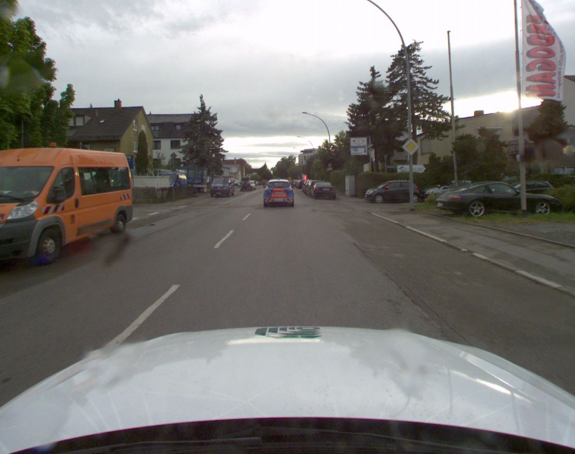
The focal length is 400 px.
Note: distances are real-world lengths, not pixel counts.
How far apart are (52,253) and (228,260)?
3.73 m

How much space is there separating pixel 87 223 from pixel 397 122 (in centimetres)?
2571

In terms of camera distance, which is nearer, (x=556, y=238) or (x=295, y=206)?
(x=556, y=238)

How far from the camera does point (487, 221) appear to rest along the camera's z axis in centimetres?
1290

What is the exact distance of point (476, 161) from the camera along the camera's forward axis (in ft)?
57.5

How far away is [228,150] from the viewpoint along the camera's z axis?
170 ft

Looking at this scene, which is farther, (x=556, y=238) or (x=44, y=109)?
(x=44, y=109)

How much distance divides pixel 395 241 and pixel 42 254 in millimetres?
7672

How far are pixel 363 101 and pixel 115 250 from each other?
1340 inches

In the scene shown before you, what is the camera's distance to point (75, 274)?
23.1ft

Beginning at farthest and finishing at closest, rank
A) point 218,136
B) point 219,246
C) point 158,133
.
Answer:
1. point 158,133
2. point 218,136
3. point 219,246

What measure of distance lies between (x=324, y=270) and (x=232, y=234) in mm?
5115

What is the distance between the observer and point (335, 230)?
39.3ft

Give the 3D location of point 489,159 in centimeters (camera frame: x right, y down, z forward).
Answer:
(897, -300, 1757)

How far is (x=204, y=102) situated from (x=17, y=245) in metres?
46.6

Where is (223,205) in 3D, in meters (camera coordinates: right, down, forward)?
(-4.06, -1.36, 24.90)

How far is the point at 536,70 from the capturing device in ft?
41.5

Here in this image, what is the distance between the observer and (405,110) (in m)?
30.2

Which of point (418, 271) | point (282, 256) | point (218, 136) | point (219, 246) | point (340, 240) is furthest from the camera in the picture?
point (218, 136)

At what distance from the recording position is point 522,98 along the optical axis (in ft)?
42.5

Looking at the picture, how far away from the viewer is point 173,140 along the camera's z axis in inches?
2359

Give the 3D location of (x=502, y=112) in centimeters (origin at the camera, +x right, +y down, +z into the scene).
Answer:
(1835, -969, 3326)

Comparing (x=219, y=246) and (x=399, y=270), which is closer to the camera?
(x=399, y=270)
